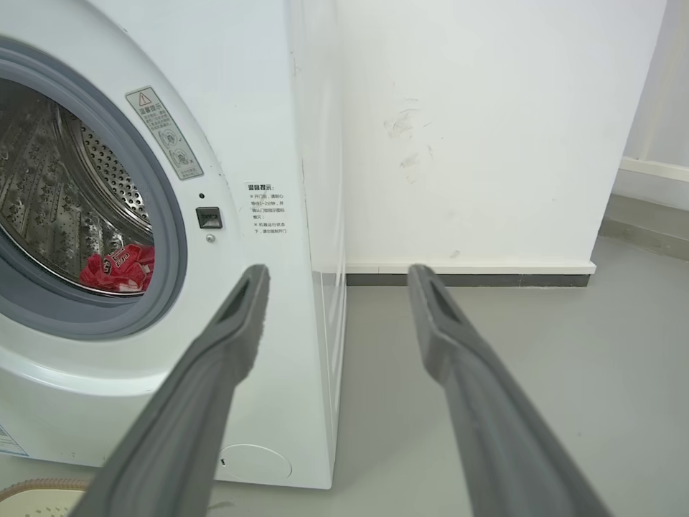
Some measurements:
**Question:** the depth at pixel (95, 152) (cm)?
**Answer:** Approx. 61.4 cm.

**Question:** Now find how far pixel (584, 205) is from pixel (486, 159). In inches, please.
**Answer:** Approx. 11.1 in.

